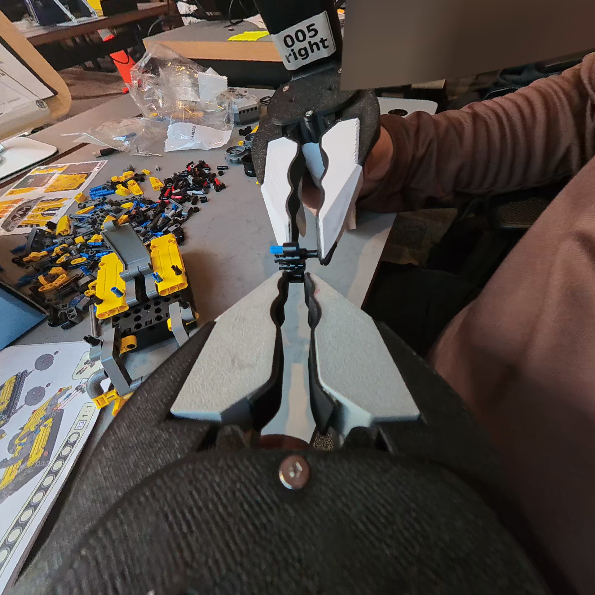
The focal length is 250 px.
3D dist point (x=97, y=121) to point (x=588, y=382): 834 mm
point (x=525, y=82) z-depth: 702 mm
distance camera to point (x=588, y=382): 122 mm
